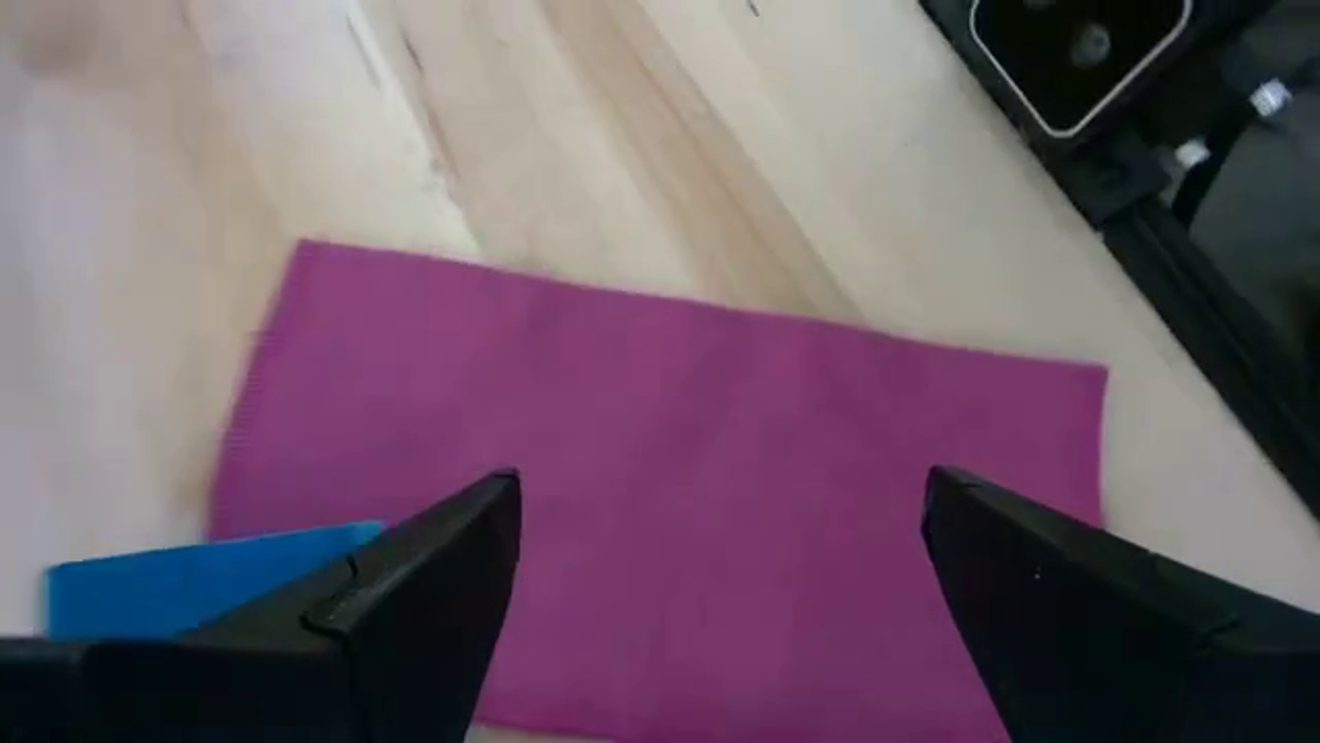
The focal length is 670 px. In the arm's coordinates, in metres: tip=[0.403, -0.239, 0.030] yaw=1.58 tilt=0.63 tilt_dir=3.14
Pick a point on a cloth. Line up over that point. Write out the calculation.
Cloth: at (722, 436)
Spot straight below the gripper: (711, 512)
Error right in the image ≈ 0.003 m
Error up in the image ≈ 0.017 m
Image right, in the arm's axes = (cos(yaw), sin(yaw)) = (cos(1.58), sin(1.58)) = (-0.009, 1.000)
Image up, in the arm's axes = (-sin(yaw), cos(yaw)) = (-1.000, -0.009)
Move = error right × image right + error up × image up = 0.003 × (-0.009, 1.000) + 0.017 × (-1.000, -0.009) = (-0.017, 0.003) m
New position = tip + move = (0.403, -0.239) + (-0.017, 0.003) = (0.386, -0.236) m
Distance to move = √((-0.017)² + 0.003²) = 0.017 m
Lined up before moving (within 0.02 m)? 0.017 < 0.02, so yes
